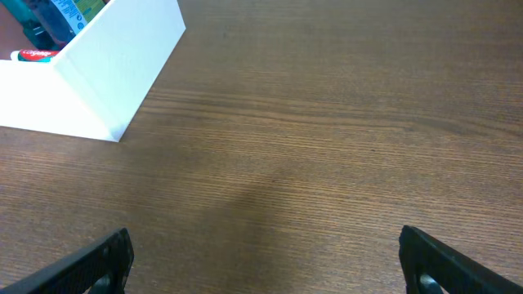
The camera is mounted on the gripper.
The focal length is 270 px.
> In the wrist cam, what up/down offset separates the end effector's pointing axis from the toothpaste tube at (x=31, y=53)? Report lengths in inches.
1.7in up
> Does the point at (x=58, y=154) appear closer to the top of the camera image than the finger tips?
Yes
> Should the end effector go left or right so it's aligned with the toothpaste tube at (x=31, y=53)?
Left
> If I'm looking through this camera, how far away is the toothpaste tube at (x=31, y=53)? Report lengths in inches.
11.8in
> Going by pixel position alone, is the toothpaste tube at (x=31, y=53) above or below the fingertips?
Above
